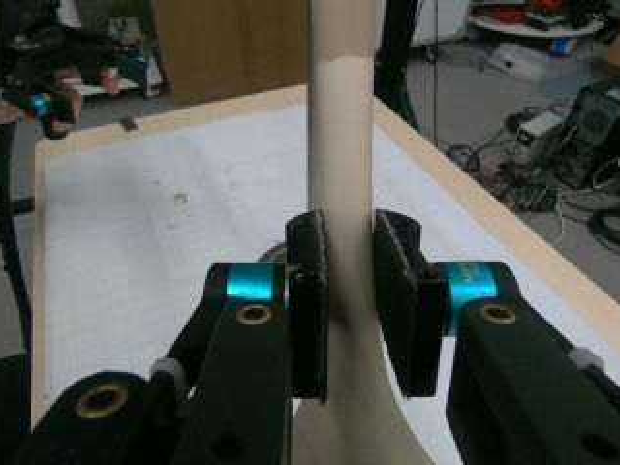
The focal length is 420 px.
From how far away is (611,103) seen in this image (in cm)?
142.9

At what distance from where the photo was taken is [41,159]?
65.1cm

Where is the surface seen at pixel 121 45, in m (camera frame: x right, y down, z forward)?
(-0.187, -0.185, 0.412)

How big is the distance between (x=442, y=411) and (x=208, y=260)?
291 millimetres

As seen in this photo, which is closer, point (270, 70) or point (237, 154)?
point (237, 154)

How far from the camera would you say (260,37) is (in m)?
2.02

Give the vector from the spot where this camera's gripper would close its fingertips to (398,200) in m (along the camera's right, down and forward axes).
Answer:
(0.111, -0.050, 0.458)

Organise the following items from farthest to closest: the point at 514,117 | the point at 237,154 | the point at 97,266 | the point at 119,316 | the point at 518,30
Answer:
the point at 518,30, the point at 514,117, the point at 237,154, the point at 97,266, the point at 119,316

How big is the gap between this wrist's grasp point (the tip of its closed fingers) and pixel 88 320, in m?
0.40

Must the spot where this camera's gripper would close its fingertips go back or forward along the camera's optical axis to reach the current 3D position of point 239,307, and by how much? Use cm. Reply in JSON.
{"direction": "back", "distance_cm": 4.4}

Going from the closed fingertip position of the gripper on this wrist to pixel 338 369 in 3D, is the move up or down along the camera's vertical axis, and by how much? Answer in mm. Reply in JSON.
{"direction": "down", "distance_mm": 28}

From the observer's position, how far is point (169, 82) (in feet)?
6.65

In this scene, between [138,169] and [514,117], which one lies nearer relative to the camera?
[138,169]

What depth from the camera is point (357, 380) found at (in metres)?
0.10

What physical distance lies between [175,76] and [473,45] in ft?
6.25

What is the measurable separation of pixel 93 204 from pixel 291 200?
26.5cm

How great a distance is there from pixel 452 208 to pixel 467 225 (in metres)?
0.04

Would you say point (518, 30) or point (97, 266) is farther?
point (518, 30)

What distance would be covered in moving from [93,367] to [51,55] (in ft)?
0.97

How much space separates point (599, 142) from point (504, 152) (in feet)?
1.30

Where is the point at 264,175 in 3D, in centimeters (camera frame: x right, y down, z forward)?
(-6.6, -8.3, 60.9)

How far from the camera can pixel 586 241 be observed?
57.73 inches

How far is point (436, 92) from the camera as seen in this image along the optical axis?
2248mm

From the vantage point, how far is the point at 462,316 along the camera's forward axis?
0.07m

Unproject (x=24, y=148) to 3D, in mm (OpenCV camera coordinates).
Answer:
(-1258, -371, 1829)

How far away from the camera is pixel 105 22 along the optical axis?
2.36 m

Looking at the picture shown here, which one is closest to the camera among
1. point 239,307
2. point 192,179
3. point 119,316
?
point 239,307
